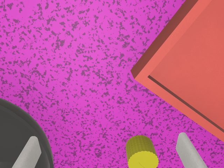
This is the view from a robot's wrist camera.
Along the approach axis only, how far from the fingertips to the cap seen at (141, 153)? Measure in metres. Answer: 0.032
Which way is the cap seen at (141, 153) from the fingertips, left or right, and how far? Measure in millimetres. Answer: right by 30
